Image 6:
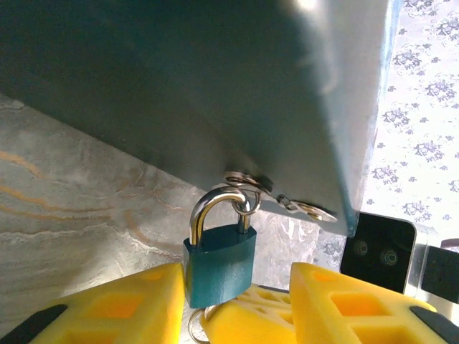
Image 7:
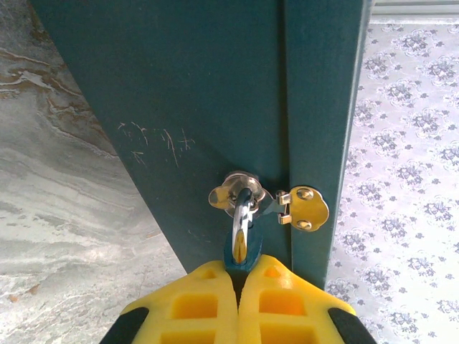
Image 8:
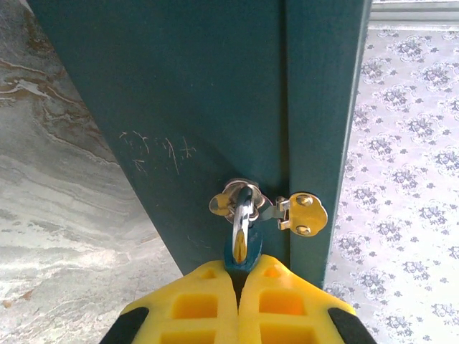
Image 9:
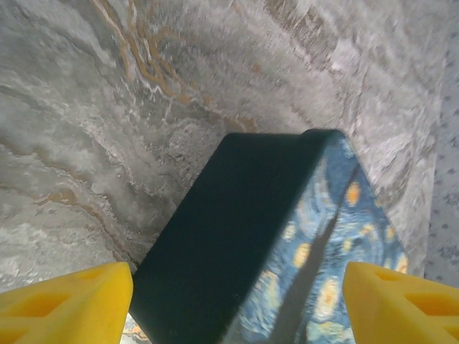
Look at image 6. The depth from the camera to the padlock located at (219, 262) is 3 inches.
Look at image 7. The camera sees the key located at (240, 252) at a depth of 3 inches.
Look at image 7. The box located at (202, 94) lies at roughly 3 inches from the camera.
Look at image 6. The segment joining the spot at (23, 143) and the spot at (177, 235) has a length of 3 inches.
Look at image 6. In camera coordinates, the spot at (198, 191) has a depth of 6 inches.
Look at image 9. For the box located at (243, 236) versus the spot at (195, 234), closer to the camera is the box located at (243, 236).
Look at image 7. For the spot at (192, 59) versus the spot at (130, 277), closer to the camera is the spot at (192, 59).
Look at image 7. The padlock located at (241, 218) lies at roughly 3 inches from the camera.
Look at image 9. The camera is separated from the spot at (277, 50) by 8 inches.
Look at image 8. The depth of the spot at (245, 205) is 3 inches.
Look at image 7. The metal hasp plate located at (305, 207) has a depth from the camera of 4 inches.
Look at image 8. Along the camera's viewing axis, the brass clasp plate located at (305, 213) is 4 inches out.
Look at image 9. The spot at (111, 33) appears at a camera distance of 5 inches.
